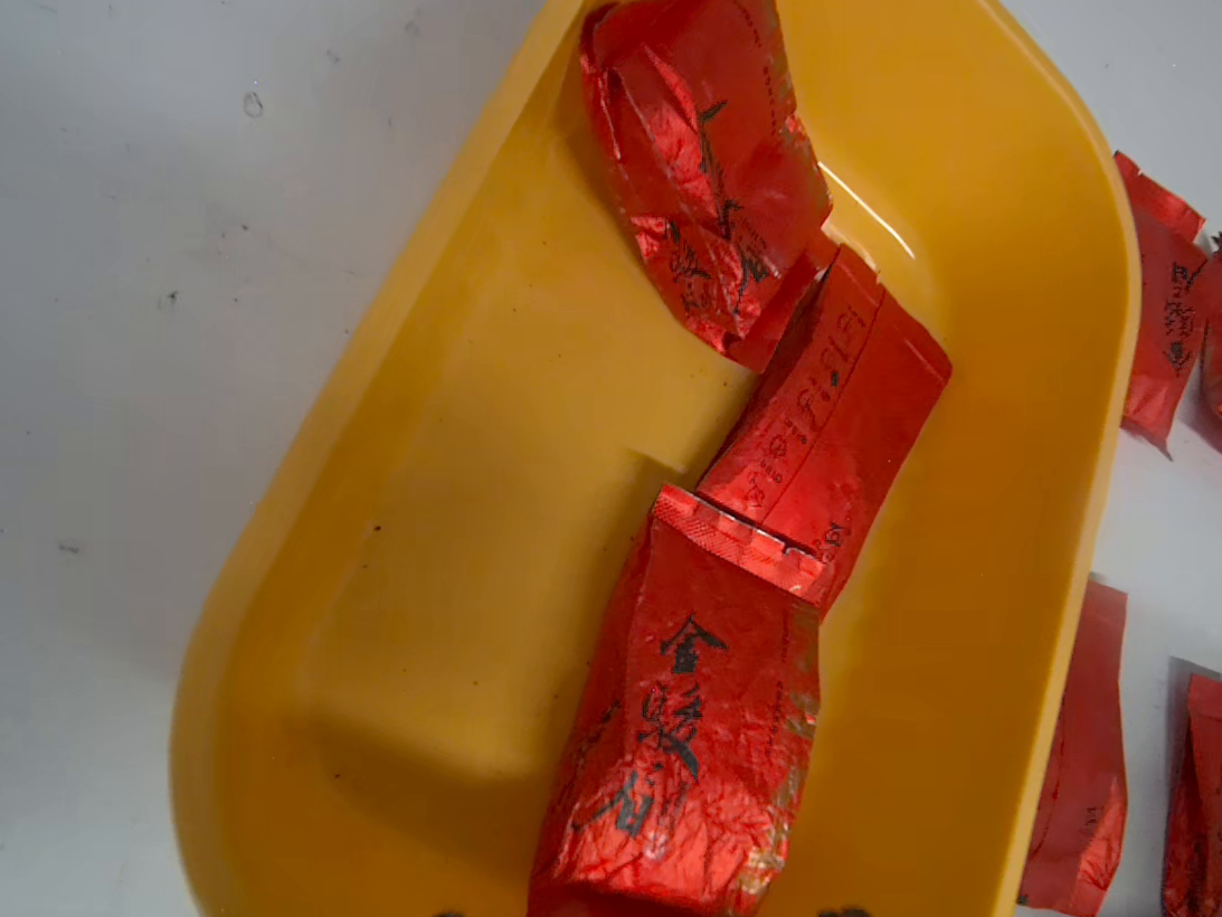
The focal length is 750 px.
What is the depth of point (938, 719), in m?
0.19
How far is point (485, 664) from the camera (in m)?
0.18
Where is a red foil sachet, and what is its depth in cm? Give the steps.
Location: (684, 759)
Opposite edges: (579, 707), (804, 772)
Apparent size = sqrt((804 - 579)**2 + (772 - 707)**2) = 234 px
Actual size ~ 5.5 cm
Distance from the camera = focal length * actual size / apparent size = 750 * 5.5 / 234 = 17.6 cm
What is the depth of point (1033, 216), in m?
0.22
